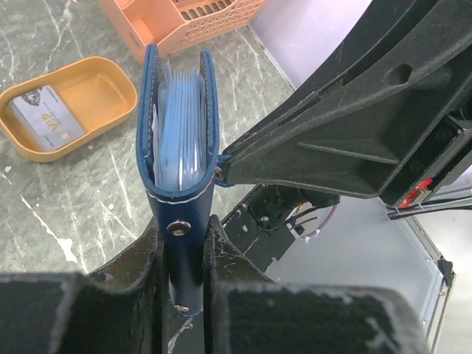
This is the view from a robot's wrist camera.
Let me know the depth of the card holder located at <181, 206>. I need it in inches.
3.4 in

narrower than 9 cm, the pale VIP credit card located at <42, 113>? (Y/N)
Y

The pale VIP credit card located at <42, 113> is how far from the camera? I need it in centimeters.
43.0 cm

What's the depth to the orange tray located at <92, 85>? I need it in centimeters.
50.0 cm

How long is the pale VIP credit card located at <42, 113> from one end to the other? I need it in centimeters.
8.6 cm

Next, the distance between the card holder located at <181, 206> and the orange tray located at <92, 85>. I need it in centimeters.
47.4 cm

